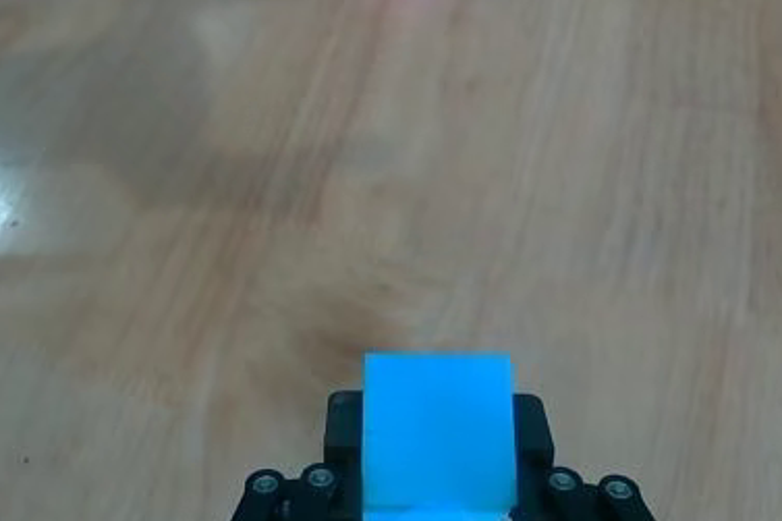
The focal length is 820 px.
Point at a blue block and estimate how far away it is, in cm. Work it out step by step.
Position in the image: (440, 430)
Edges: (364, 440), (513, 440)
Span in pixels = 513 - 364 = 149 px
True span ≈ 2.8 cm
Depth = focal length * true span / span in pixels = 820 * 2.8 / 149 = 15.4 cm
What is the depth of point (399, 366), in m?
0.158
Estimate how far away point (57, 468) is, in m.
0.220
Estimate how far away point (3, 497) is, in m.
0.216
